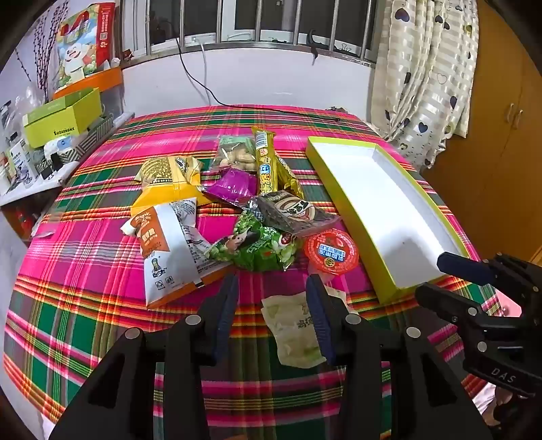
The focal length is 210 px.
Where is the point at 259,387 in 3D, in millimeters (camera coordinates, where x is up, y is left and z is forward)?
(-121, 7, 123)

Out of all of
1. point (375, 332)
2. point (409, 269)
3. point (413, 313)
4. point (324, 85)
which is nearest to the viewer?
point (375, 332)

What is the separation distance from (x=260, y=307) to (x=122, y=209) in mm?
227

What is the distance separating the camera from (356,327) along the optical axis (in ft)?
0.232

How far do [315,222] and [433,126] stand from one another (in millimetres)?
934

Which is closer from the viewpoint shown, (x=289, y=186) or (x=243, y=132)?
(x=289, y=186)

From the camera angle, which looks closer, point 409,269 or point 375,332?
point 375,332

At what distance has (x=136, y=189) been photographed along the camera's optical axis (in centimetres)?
26.6

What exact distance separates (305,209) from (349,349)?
151 millimetres

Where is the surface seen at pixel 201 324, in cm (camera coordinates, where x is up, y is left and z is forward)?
(-3.8, 2.7, 7.3)

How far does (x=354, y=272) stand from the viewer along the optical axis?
197mm

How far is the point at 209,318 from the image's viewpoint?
7.9cm

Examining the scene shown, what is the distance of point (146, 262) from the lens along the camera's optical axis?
14.7 cm

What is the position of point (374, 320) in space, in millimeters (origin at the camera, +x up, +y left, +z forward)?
(-86, -98, 162)

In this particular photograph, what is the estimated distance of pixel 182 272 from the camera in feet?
0.520

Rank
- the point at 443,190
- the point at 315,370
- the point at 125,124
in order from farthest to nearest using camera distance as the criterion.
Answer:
1. the point at 443,190
2. the point at 125,124
3. the point at 315,370

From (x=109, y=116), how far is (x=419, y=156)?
51.17 inches

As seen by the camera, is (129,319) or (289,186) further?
(289,186)

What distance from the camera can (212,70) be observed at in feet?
1.931

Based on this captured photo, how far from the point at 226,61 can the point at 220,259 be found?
0.753m

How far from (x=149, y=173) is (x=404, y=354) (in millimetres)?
262

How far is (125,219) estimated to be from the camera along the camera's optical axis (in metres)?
0.224

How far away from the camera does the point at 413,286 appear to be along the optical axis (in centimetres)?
15.1
